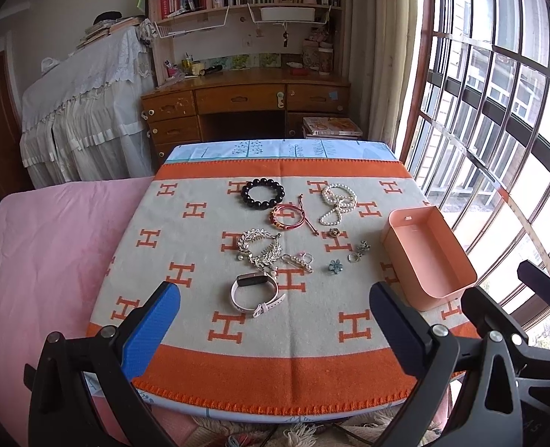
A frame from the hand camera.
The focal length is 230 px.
**Give a pixel on a watch, and its distance along the optical axis in inches. Return JSON.**
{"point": [256, 291], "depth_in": 12.7}

**am i right that the surface at (448, 251) is further from camera than the surface at (266, 62)
Return JSON.**
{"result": false}

